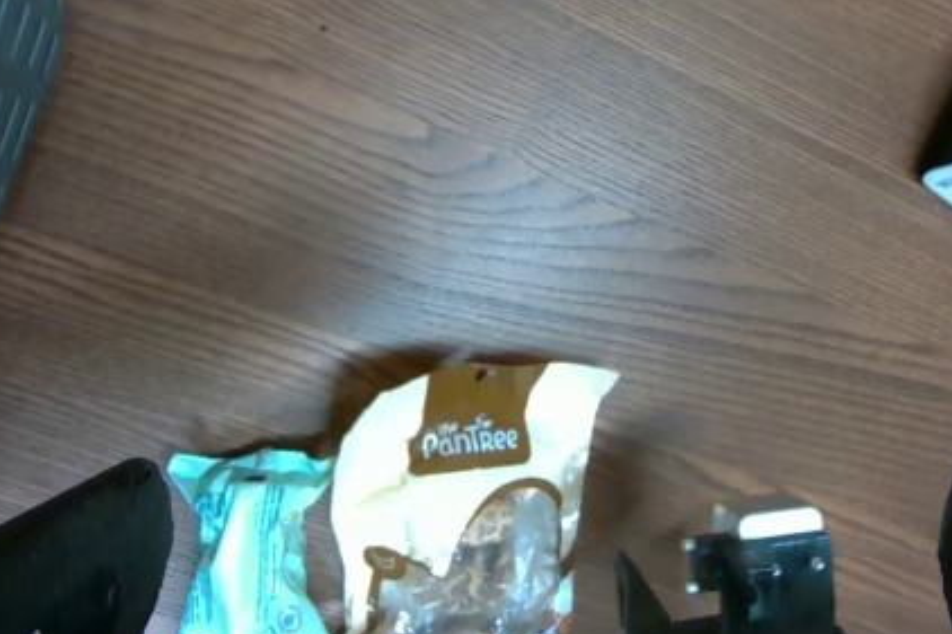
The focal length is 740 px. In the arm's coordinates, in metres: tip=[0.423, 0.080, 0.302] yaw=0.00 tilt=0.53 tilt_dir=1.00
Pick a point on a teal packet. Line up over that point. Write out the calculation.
Teal packet: at (253, 490)
Spot straight below the gripper: (367, 296)
Gap right in the picture ≈ -0.054 m
Gap up in the picture ≈ -0.087 m
Picture right, in the arm's axes = (cos(yaw), sin(yaw)) = (cos(0.00), sin(0.00)) = (1.000, 0.000)
Picture up, in the arm's axes = (-sin(yaw), cos(yaw)) = (0.000, 1.000)
Move = gap right × picture right + gap up × picture up = -0.054 × (1.000, 0.000) + (-0.087) × (0.000, 1.000) = (-0.054, -0.087) m
New position = tip + move = (0.423, 0.080) + (-0.054, -0.087) = (0.369, -0.007) m
Distance to move = √((-0.054)² + (-0.087)²) = 0.102 m
Lined up before moving (within 0.02 m)? 0.102 ≥ 0.02, so no
